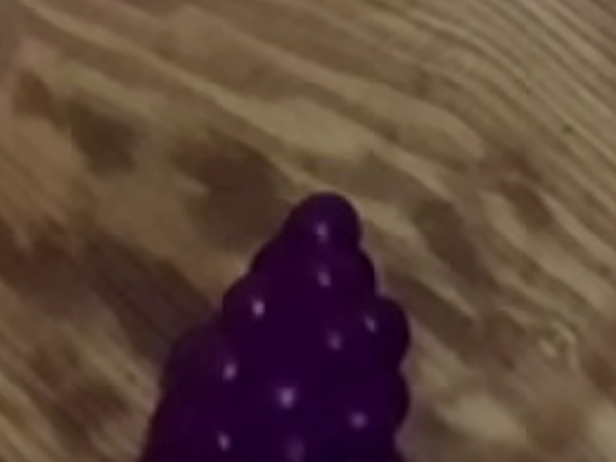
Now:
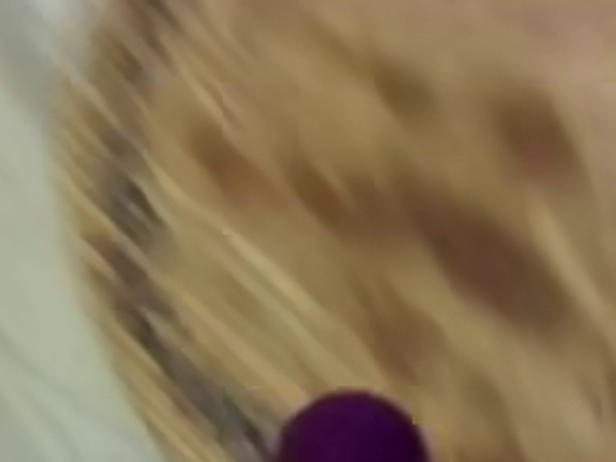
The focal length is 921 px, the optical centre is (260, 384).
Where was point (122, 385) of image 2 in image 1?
out of view
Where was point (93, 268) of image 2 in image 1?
out of view
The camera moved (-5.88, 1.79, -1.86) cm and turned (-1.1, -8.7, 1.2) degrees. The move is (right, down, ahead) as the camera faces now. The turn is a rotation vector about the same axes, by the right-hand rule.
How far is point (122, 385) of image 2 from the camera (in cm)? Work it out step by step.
Match in image 1: out of view, so can't triangulate
Depth ≈ 32.1 cm
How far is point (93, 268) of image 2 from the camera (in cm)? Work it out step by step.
Match in image 1: out of view, so can't triangulate
Depth ≈ 32.2 cm
